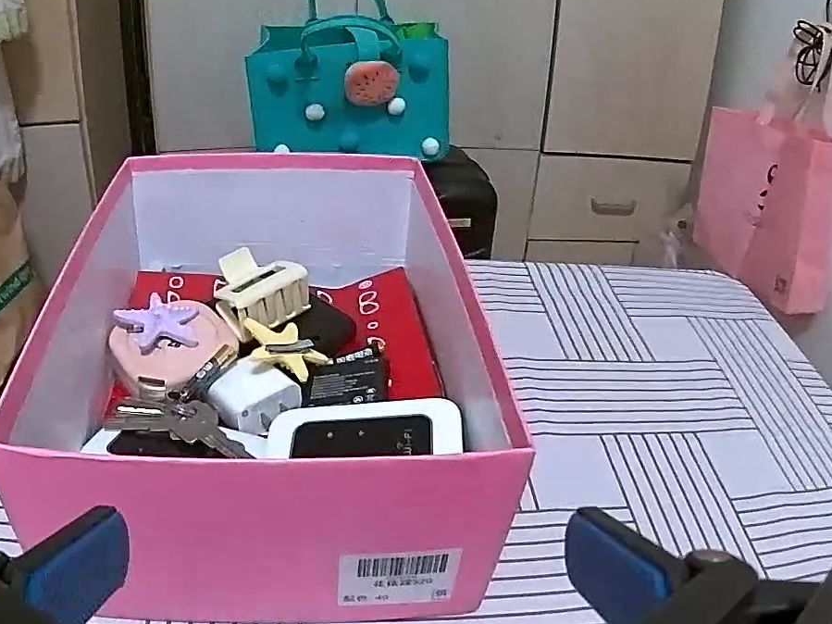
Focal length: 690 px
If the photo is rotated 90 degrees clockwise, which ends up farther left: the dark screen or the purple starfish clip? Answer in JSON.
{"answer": "the dark screen"}
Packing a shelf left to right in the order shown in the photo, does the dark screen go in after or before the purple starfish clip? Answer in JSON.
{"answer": "after"}
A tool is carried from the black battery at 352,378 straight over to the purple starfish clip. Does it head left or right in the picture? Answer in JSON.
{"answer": "left"}
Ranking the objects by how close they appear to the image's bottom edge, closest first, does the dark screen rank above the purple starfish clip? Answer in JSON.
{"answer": "yes"}
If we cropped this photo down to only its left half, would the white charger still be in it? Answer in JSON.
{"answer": "yes"}
